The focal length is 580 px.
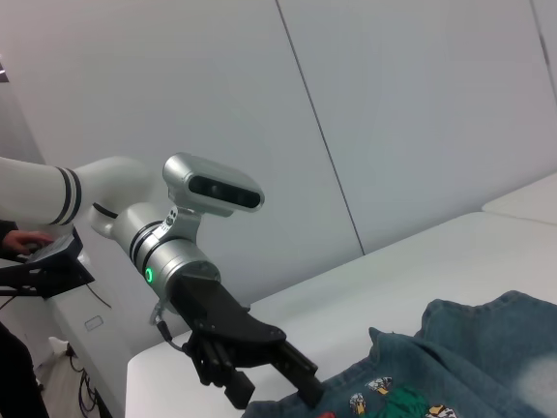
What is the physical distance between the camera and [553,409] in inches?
17.31

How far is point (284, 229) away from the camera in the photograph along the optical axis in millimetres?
925

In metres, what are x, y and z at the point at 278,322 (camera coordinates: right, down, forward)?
(0.001, 0.153, 0.789)

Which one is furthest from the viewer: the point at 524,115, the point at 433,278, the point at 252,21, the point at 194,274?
the point at 524,115

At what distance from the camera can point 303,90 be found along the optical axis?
889mm

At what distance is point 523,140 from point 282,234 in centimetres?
42.8

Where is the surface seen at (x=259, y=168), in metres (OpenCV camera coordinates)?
(-0.029, -0.062, 0.899)

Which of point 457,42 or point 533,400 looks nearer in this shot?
point 533,400

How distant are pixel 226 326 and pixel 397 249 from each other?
48.3cm

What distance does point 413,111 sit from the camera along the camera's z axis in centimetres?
93.0

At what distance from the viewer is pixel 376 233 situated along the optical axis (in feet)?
3.134

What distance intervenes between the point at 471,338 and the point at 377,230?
404 millimetres

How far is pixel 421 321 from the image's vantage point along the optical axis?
61.0 centimetres

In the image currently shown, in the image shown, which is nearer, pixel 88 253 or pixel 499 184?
pixel 88 253

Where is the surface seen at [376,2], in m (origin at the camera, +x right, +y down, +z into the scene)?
(0.148, -0.312, 0.887)

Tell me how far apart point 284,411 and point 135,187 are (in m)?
0.285

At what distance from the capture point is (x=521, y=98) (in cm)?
96.0

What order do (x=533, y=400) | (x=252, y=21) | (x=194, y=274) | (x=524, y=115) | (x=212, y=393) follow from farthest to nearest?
1. (x=524, y=115)
2. (x=252, y=21)
3. (x=212, y=393)
4. (x=194, y=274)
5. (x=533, y=400)

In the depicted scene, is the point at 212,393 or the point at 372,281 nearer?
the point at 212,393

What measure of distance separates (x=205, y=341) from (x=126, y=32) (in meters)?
0.525

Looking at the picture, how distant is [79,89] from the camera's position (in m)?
0.828

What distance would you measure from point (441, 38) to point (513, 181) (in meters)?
0.267

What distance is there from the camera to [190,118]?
0.864 meters
